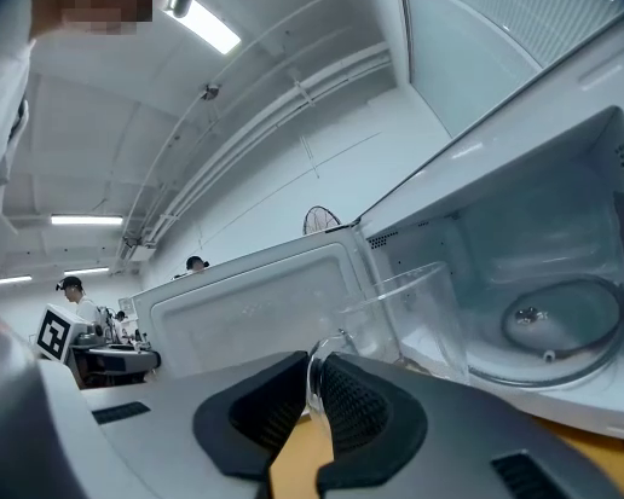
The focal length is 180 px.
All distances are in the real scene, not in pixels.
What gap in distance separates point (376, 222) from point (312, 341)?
0.597ft

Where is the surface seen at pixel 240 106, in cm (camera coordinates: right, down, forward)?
(-100.2, -200.2, 210.2)

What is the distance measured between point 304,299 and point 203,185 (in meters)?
2.92

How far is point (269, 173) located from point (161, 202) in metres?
2.49

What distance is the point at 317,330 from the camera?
23.5 cm

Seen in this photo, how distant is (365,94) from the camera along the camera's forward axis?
1825mm

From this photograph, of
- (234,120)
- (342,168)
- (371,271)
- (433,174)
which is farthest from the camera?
(234,120)

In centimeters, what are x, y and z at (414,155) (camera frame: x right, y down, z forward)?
(100.8, -95.1, 156.7)

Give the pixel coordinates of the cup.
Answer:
[415,319]

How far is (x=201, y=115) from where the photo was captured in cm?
205.3

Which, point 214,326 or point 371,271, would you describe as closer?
point 214,326

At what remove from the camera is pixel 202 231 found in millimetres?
3050

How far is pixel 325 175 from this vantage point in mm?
2057

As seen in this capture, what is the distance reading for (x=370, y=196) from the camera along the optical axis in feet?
5.95

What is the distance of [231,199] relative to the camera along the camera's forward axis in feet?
8.87

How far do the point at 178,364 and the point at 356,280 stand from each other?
0.903 ft

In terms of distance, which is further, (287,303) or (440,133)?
(440,133)

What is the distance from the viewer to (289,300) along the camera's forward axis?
0.23 m
